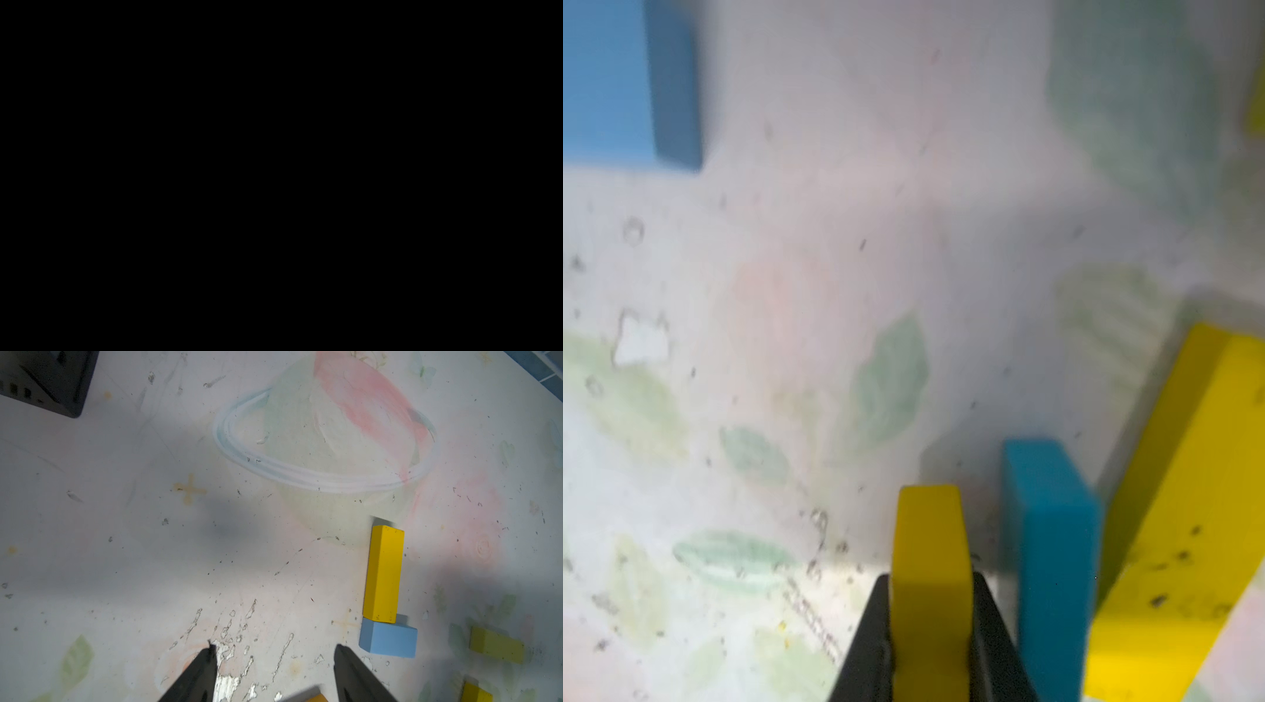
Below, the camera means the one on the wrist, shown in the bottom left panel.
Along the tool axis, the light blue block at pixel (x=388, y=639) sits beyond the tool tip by 6.8 centimetres.
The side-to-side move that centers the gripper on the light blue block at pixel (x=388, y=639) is 11.0 centimetres right.
